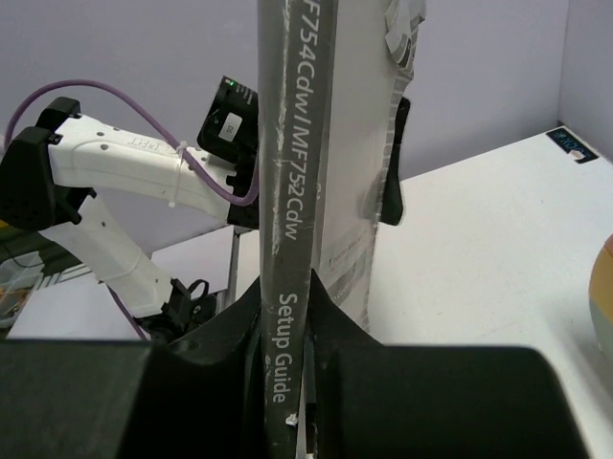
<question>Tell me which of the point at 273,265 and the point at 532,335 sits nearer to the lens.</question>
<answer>The point at 273,265</answer>
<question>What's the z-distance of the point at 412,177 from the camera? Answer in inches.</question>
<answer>32.9 inches</answer>
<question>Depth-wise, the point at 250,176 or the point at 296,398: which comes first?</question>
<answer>The point at 296,398</answer>
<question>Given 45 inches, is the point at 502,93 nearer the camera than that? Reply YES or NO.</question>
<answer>YES</answer>
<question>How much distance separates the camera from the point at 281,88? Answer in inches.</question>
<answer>2.6 inches</answer>
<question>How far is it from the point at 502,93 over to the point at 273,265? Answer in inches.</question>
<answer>31.5 inches</answer>
